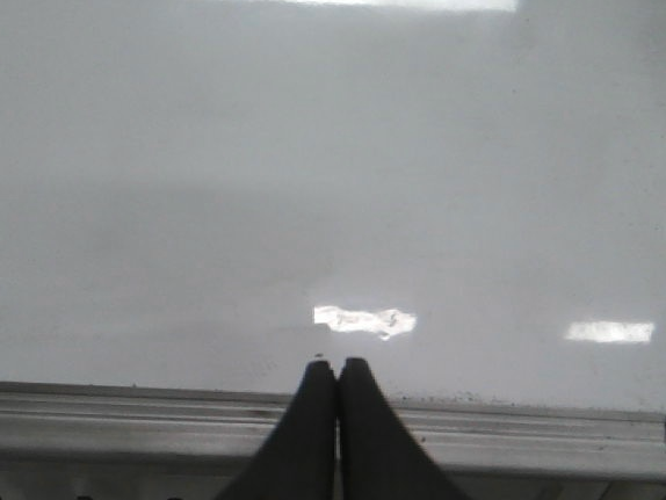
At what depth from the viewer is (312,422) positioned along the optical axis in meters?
0.09

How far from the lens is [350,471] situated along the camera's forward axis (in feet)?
0.25

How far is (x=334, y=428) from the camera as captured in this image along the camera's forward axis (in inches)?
3.43

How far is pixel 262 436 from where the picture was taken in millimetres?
186

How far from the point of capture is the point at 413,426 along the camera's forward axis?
0.18 meters

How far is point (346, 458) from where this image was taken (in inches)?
3.23

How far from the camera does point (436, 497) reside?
0.07 m

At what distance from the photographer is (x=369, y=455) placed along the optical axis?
7.8 centimetres
